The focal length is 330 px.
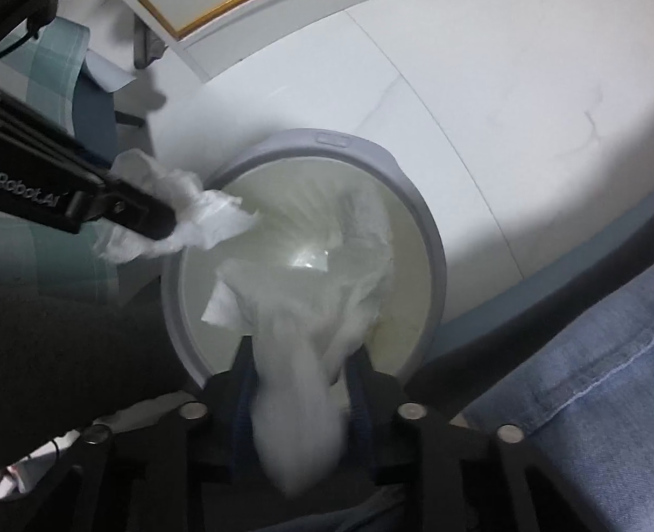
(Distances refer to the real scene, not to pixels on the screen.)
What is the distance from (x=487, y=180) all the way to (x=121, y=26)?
3.306ft

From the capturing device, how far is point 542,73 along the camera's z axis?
0.44 meters

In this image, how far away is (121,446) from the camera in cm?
6.1

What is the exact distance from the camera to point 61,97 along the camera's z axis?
28.9cm

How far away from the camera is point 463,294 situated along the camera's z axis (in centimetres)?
45.4

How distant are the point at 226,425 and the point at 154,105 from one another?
715mm

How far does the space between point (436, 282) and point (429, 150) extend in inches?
12.04

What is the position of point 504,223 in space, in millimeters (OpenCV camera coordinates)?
(266, -62, 445)

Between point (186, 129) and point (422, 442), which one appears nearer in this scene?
point (422, 442)

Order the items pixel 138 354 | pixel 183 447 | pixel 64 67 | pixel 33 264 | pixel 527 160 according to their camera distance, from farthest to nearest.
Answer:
1. pixel 527 160
2. pixel 64 67
3. pixel 138 354
4. pixel 33 264
5. pixel 183 447

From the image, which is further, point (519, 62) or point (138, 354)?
point (519, 62)

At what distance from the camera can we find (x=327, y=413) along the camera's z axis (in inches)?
3.91

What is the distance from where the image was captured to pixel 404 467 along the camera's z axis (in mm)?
66

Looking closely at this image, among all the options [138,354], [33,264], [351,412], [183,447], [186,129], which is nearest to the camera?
[183,447]

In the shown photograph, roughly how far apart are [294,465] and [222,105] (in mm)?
606

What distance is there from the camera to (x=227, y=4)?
39.2 cm

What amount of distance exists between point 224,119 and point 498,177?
475mm

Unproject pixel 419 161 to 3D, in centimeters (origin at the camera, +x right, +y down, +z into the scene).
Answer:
(14.1, -15.7, 47.5)

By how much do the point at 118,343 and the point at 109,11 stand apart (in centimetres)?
111.8

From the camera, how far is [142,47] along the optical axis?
568 mm

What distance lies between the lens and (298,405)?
0.328 feet

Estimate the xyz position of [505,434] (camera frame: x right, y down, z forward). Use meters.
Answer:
(0.046, 0.042, 0.068)

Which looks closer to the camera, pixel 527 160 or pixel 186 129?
pixel 527 160
